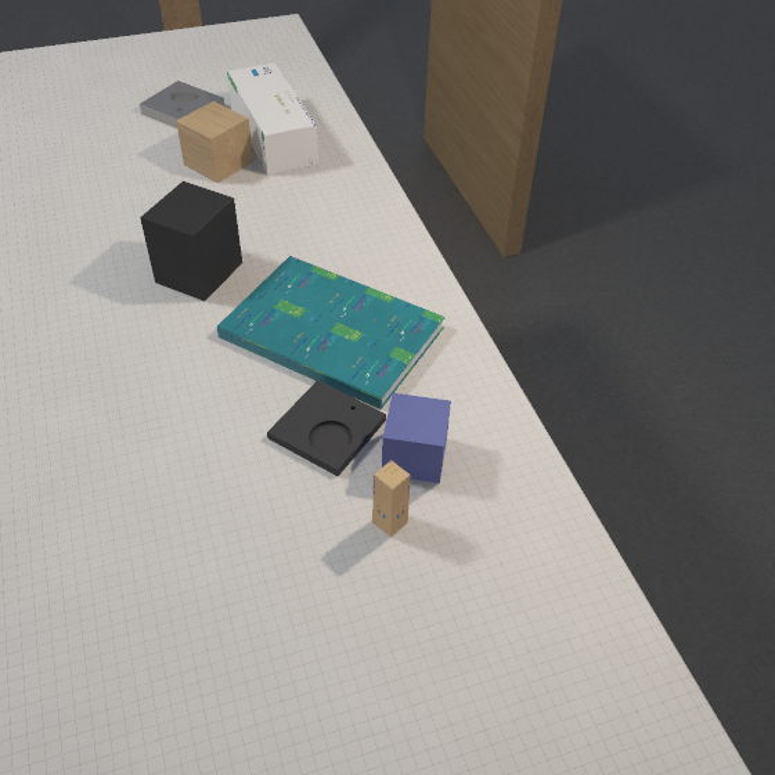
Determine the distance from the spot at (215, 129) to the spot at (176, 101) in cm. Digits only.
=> 17
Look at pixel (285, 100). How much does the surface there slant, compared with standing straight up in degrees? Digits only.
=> 90
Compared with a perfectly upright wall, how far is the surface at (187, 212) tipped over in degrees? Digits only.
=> 90
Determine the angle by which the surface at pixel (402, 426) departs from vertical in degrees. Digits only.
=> 90
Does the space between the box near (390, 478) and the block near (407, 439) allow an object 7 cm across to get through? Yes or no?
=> No
